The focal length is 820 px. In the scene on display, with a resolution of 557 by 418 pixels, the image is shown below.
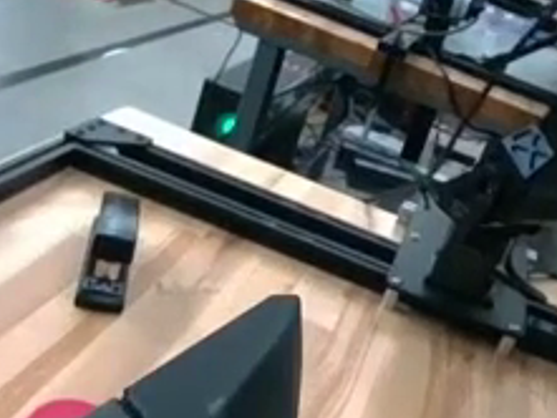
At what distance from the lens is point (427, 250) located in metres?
0.755

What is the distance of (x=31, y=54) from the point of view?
3.604 meters

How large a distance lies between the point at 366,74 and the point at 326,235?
3.341 feet

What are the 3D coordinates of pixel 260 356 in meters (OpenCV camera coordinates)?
(-0.001, 0.015, 0.087)

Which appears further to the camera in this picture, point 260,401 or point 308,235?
point 308,235

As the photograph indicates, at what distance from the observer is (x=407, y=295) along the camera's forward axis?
2.288 feet

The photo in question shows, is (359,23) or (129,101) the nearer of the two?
(359,23)

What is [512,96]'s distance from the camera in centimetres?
165.2

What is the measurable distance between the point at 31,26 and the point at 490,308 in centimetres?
357.5

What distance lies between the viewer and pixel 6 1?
13.534ft

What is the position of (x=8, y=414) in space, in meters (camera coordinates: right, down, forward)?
(-0.145, 0.113, 0.477)

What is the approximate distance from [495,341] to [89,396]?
0.351 meters

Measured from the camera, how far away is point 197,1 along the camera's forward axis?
16.758ft

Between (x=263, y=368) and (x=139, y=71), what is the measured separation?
12.532 ft

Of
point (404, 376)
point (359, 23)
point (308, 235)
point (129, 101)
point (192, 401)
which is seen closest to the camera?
point (192, 401)

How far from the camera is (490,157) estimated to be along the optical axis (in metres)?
0.660

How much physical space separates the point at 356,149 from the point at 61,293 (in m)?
2.280

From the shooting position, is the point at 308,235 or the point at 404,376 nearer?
the point at 404,376

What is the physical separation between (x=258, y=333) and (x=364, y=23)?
1.801 metres

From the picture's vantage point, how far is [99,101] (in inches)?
131.69

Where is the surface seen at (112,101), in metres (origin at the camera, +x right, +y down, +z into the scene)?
(-0.644, -0.428, 3.380)

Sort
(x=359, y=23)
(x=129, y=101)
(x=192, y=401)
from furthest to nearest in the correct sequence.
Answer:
(x=129, y=101)
(x=359, y=23)
(x=192, y=401)

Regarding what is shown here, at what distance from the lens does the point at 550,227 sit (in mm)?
688
